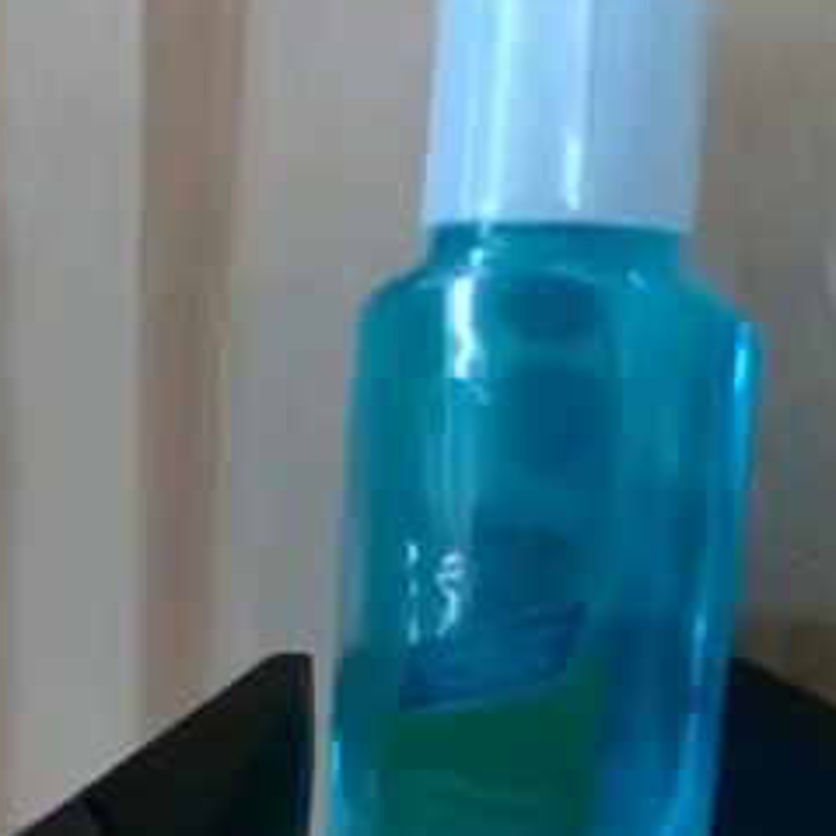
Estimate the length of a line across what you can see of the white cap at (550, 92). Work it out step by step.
Real size ≈ 1.9 cm
Edges: (437, 91), (702, 95)
Apparent size = √((702 - 437)² + (95 - 91)²) = 265 px
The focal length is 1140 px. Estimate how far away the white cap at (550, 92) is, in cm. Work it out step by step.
Depth = focal length × real size / apparent size = 1140 × 1.9 / 265 = 8.2 cm
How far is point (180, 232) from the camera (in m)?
0.114
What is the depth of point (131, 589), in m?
0.121
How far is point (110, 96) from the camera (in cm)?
11.4
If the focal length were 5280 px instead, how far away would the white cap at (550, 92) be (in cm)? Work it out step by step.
Depth = focal length × real size / apparent size = 5280 × 1.9 / 265 = 37.9 cm
